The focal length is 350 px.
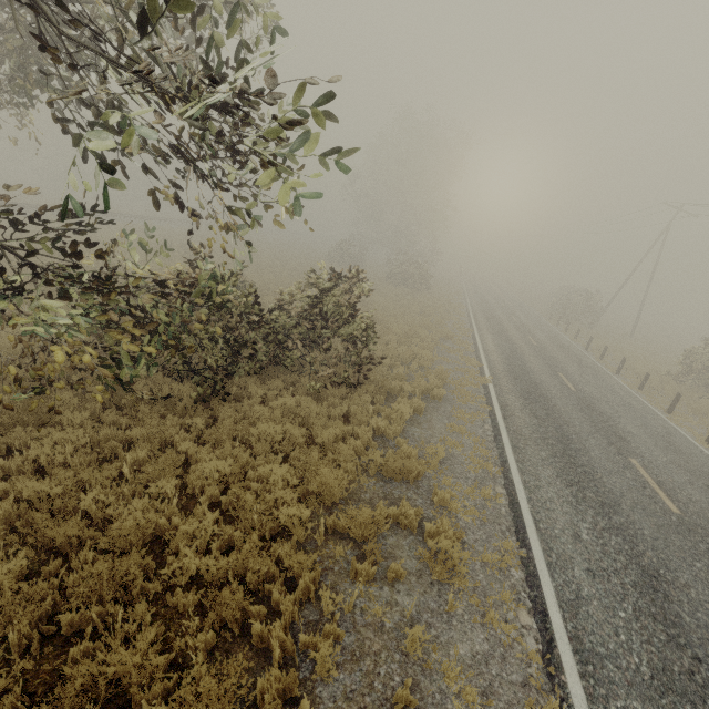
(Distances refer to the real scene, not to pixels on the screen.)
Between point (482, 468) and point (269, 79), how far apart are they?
871 centimetres

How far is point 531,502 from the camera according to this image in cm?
755

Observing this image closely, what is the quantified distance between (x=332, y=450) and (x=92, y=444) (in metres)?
4.57

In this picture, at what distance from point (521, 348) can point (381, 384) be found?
12.6m

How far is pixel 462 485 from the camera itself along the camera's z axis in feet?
25.8

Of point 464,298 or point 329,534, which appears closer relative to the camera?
point 329,534

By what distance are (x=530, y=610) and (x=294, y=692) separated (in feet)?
11.9

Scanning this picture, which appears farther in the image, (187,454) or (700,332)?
(700,332)

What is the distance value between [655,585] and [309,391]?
8184 millimetres

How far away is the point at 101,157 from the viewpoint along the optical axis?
4.79 m

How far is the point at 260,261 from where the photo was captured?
98.7 feet

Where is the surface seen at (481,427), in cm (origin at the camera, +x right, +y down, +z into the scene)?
(382, 218, 1067)

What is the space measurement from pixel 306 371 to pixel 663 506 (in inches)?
384

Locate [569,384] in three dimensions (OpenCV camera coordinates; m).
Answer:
(9.44, 1.33, 15.52)

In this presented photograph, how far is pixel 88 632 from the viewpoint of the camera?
4027mm

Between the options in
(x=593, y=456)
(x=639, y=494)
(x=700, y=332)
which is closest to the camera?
(x=639, y=494)

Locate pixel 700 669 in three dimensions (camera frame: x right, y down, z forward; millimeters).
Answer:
(4704, 4282, 4816)

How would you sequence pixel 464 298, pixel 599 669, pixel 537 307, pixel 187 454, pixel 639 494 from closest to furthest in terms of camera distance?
pixel 599 669
pixel 187 454
pixel 639 494
pixel 464 298
pixel 537 307

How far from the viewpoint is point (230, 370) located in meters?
9.82

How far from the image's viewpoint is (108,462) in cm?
662

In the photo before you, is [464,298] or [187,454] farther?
[464,298]
